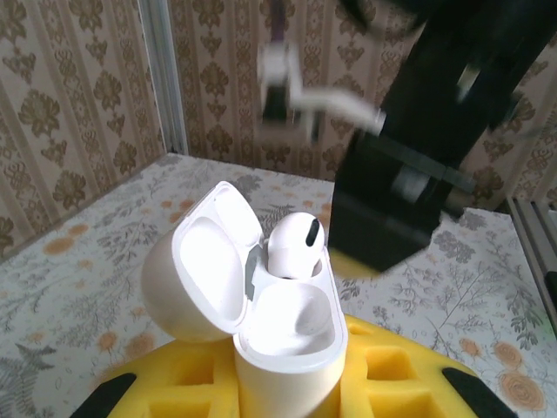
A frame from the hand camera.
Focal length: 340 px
Give me the width of the seated white earbud at (294, 244), please.
Answer: 0.6 in
Which is closer to where the photo was taken from, the seated white earbud at (294, 244) or the charging case at (291, 353)?
(A) the charging case
(B) the seated white earbud
Answer: A
